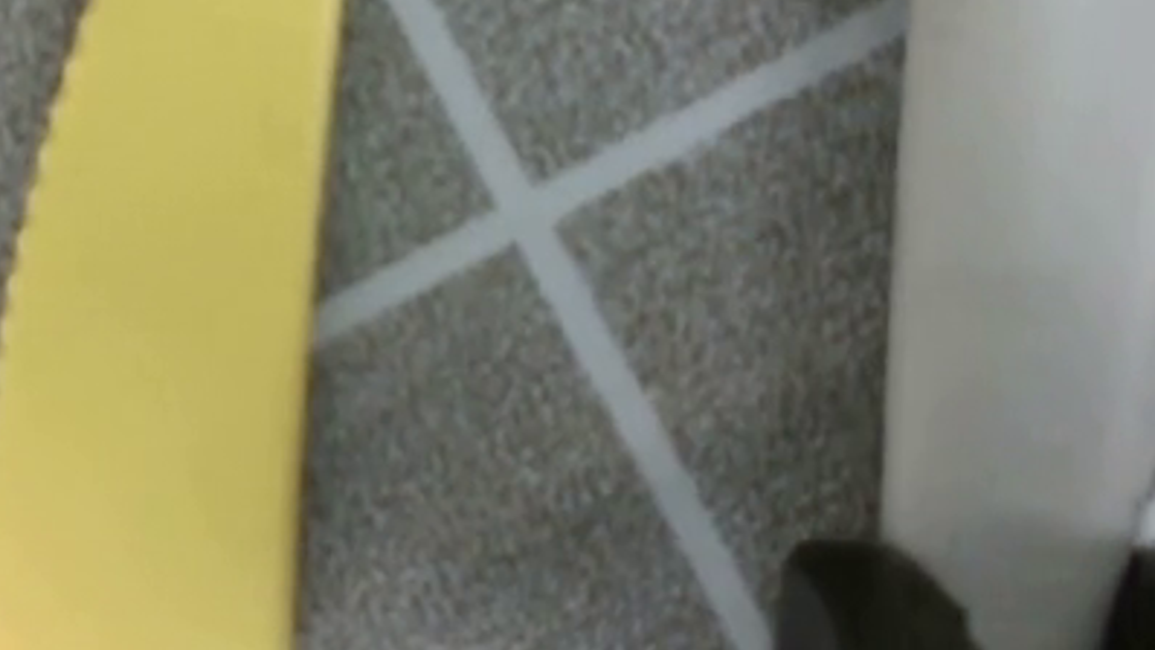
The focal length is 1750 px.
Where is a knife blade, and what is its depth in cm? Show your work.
Position in the image: (161, 393)
Opposite edges: (7, 300), (311, 322)
Apparent span = √((311 - 7)² + (322 - 300)²) = 305 px
True span ≈ 2.1 cm
Distance = focal length × true span / apparent span = 1750 × 2.1 / 305 = 12.0 cm
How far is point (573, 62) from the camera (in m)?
0.122
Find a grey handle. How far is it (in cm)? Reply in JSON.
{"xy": [1086, 100], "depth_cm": 10.5}
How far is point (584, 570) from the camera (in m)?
0.126
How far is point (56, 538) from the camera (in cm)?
12.2
